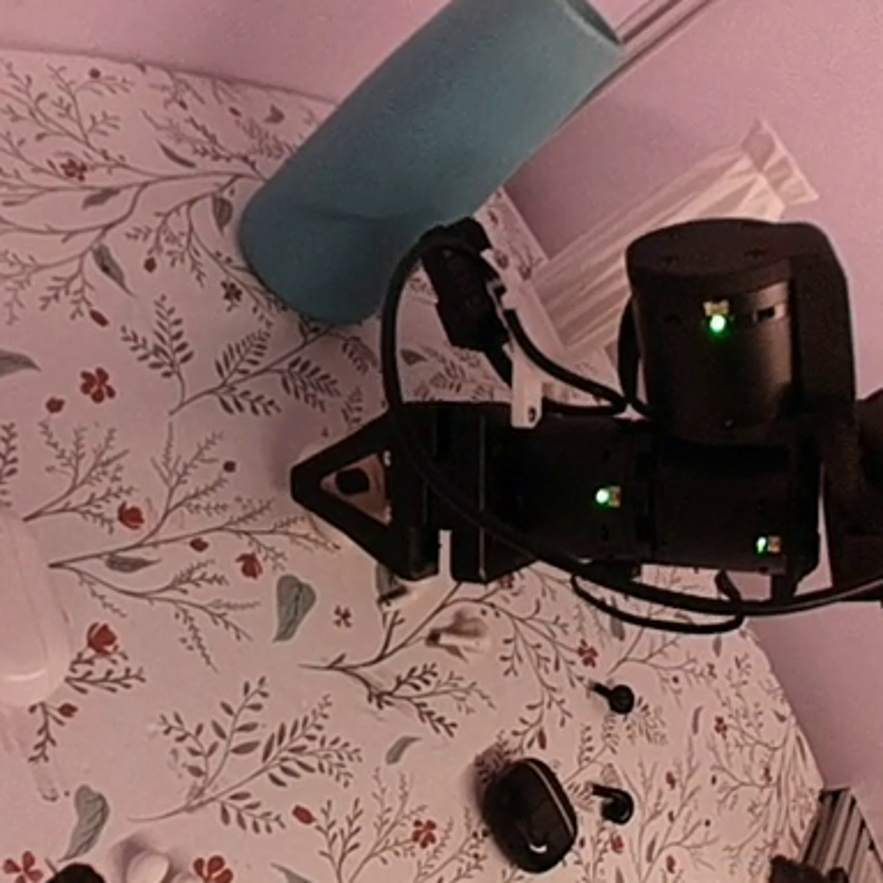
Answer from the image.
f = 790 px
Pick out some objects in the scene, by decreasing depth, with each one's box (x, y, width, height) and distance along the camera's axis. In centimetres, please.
1. black earbud: [590, 682, 46, 33], 45.4 cm
2. black earbud: [590, 784, 44, 41], 41.0 cm
3. black computer mouse: [482, 759, 97, 115], 34.3 cm

